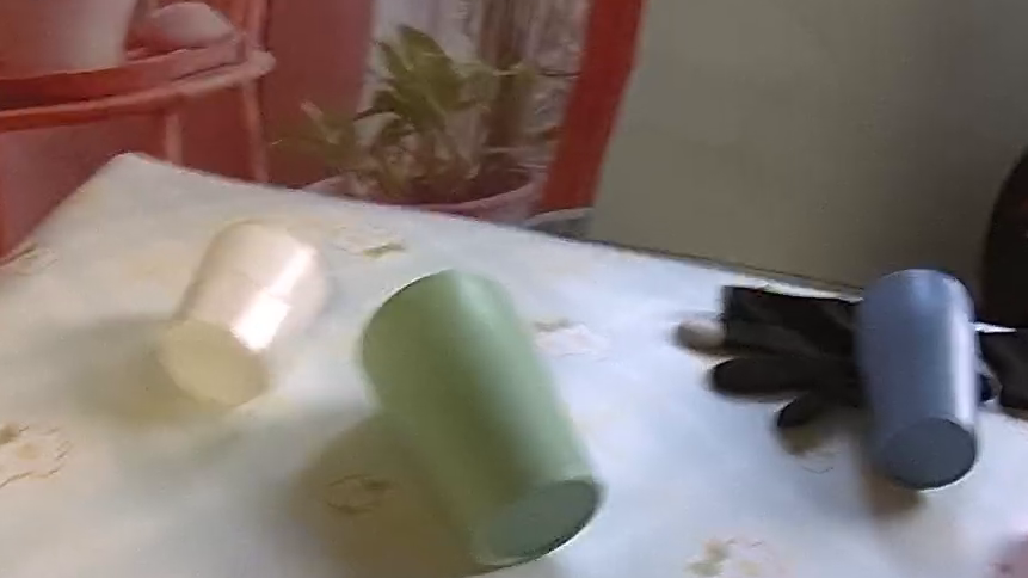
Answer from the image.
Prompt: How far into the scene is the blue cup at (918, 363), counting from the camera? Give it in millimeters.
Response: Around 391 mm.

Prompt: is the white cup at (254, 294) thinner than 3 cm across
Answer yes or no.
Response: no

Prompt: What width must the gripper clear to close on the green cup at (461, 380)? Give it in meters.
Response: Roughly 0.058 m.

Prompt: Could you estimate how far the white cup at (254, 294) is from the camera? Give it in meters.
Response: Around 0.353 m.

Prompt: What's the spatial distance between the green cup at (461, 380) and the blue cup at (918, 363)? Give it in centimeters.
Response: ~23.3 cm

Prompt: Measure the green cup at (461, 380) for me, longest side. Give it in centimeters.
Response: 11.4 cm, roughly.

